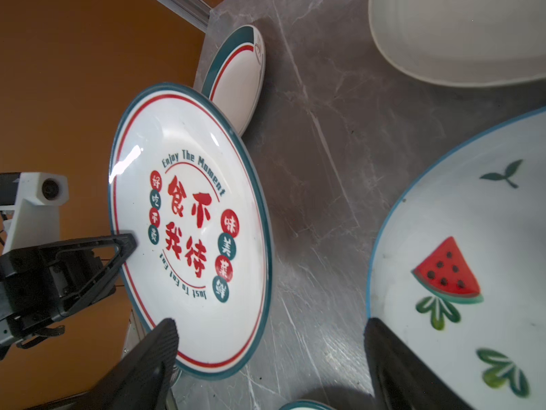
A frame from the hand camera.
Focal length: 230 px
From where this photo was taken, how far away is pixel 505,367? Reply in plain English. -> It's about 127 millimeters away.
Which has the lower depth value, pixel 511,77 or pixel 360,256? Reply in plain English. -> Pixel 511,77 is the nearer one.
What is the true 3D distance from pixel 511,77 to pixel 98,261? Reply in plain English. -> They're about 359 millimeters apart.
